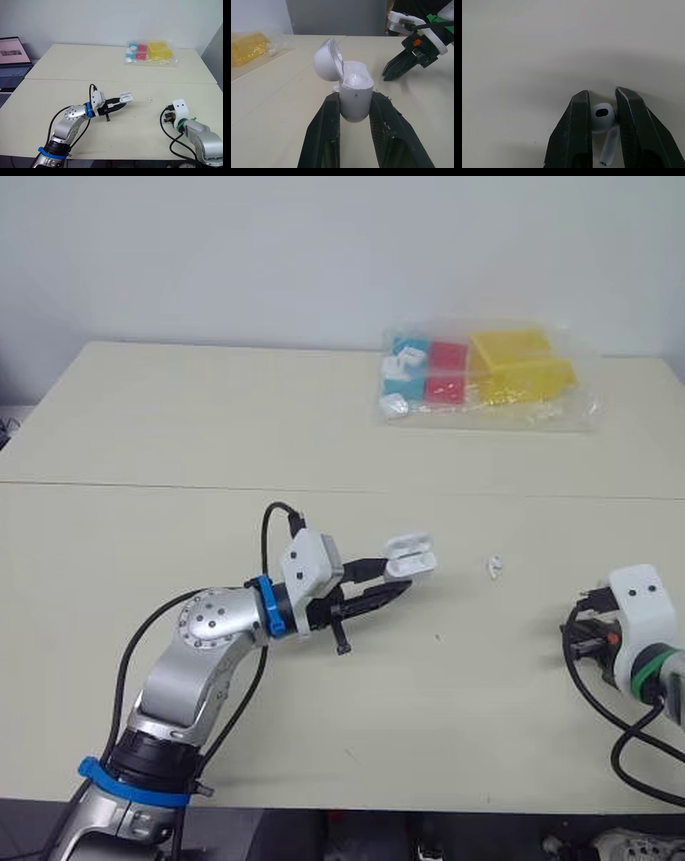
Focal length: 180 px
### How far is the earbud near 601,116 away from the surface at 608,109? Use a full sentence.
The straight-line distance between the earbud near 601,116 and the surface at 608,109 is 0.005 m.

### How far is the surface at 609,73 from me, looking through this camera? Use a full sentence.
Measured from the camera, the surface at 609,73 is 0.116 m away.

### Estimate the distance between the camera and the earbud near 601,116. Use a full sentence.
The earbud near 601,116 lies at roughly 0.089 m from the camera.

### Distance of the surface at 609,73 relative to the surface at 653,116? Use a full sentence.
The estimated distance from the surface at 609,73 to the surface at 653,116 is 0.050 m.

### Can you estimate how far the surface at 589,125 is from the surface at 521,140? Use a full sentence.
The 3D distance between the surface at 521,140 and the surface at 589,125 comes to 0.060 m.

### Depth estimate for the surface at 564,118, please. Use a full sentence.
The image puts the surface at 564,118 at a depth of 0.076 m.

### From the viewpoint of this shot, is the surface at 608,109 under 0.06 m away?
No

